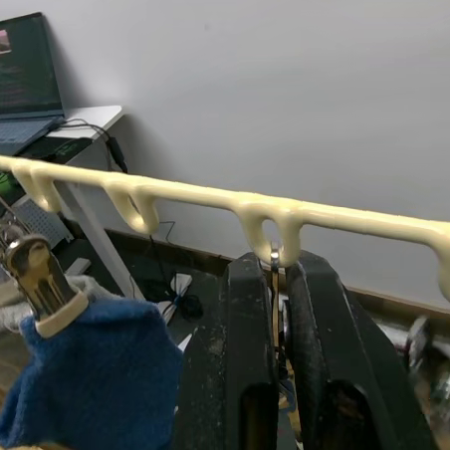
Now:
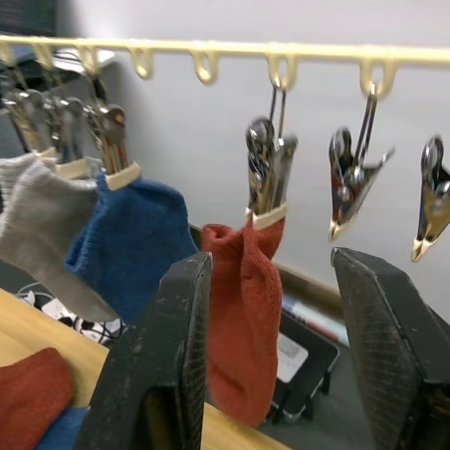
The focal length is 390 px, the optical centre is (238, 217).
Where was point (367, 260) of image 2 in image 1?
on the gripper
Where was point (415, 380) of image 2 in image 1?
on the gripper
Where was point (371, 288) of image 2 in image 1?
on the gripper
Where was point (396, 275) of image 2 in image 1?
on the gripper
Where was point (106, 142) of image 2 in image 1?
moved
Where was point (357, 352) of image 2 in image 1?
on the gripper
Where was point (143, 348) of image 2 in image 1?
on the gripper
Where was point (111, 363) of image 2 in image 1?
on the gripper
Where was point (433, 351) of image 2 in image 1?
on the gripper
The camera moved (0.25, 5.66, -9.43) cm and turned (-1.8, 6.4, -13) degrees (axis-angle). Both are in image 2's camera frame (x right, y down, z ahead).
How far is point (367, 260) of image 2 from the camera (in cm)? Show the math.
In image 1: it moves with the camera, so can't triangulate
Depth ≈ 8.9 cm
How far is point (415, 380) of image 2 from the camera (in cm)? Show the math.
In image 1: it moves with the camera, so can't triangulate
Depth ≈ 6.0 cm
